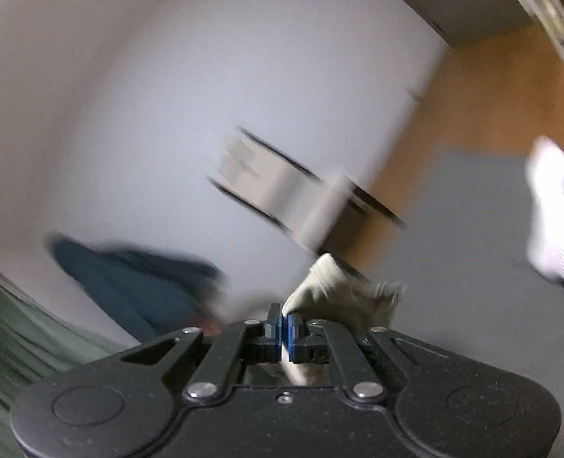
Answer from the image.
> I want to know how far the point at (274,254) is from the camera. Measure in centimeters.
~178.4cm
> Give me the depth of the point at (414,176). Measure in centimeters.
~146.7cm
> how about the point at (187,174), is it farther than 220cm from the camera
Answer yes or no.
No
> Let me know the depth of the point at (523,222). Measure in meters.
~0.330m
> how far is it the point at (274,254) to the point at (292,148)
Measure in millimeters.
~672mm
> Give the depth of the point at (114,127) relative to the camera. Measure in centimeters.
~143.1cm
